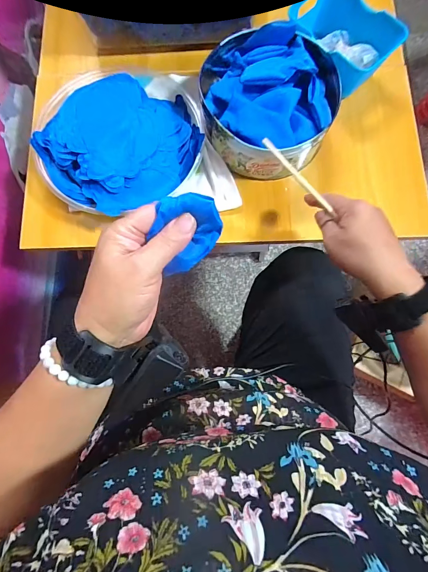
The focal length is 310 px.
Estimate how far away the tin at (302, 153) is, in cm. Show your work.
Edge pixels: (259, 28), (259, 179)
Real size ≈ 21.2 cm
Apparent size = 179 - 28 = 151 px
Depth = focal length · real size / apparent size = 310 · 21.2 / 151 = 43.5 cm
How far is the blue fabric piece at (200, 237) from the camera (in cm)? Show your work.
Edge pixels: (184, 194), (184, 272)
Real size ≈ 6.2 cm
Apparent size = 272 - 194 = 78 px
Depth = focal length · real size / apparent size = 310 · 6.2 / 78 = 24.6 cm
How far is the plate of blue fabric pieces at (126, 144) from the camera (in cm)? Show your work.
Edge pixels: (30, 141), (203, 141)
Real size ≈ 24.9 cm
Apparent size = 203 - 30 = 173 px
Depth = focal length · real size / apparent size = 310 · 24.9 / 173 = 44.6 cm
